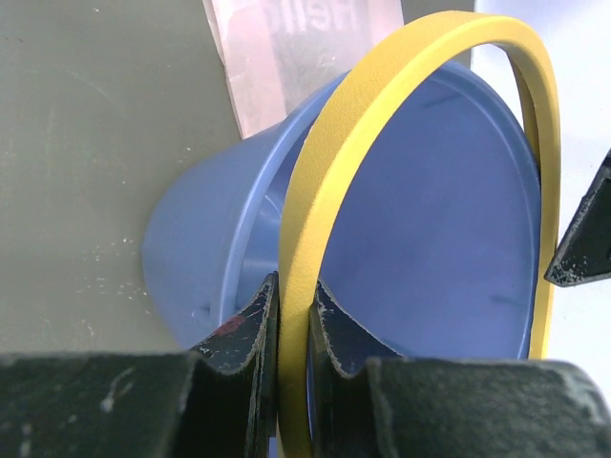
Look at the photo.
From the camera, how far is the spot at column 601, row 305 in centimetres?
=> 54.4 cm
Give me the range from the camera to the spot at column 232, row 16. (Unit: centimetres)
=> 40.3 cm
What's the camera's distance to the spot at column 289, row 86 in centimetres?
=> 45.1 cm
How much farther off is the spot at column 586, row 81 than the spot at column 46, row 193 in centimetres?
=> 25.1 cm
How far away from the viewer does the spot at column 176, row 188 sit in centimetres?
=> 35.8 cm
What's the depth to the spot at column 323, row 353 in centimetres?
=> 7.8 cm
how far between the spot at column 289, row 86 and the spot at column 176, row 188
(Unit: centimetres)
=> 19.5 cm
